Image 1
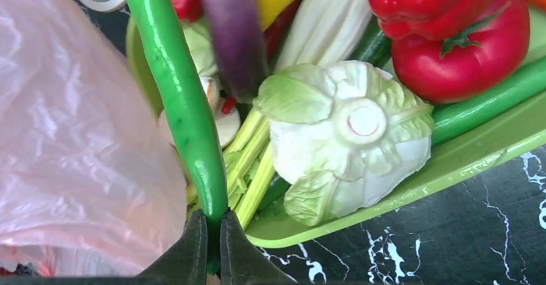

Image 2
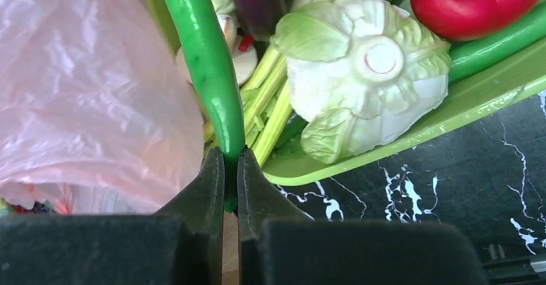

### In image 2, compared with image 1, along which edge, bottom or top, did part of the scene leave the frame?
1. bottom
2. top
2

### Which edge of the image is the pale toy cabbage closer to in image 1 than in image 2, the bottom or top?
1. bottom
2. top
1

